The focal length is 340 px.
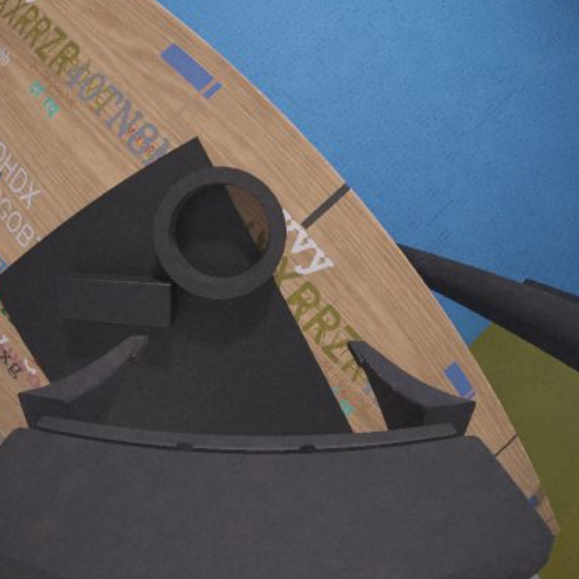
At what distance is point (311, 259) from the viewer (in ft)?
0.928

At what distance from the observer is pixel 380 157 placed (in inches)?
42.72

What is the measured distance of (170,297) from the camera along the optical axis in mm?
253

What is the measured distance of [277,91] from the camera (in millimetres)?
996

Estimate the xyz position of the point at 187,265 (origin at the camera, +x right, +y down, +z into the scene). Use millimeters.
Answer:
(-81, -19, 264)

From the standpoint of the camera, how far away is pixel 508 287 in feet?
1.739

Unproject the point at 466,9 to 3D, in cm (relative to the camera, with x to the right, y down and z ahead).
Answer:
(76.9, -114.9, 96.1)

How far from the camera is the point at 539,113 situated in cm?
109.6

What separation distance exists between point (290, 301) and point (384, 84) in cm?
108.3

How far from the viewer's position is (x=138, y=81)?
0.230 m

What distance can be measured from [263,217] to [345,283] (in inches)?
3.48

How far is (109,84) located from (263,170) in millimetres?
157

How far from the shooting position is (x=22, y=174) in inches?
9.22

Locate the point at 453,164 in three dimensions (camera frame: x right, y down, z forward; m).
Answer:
(0.609, -0.452, 1.115)

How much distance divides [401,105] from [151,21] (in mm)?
1059

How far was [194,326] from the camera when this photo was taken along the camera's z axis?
0.284 m
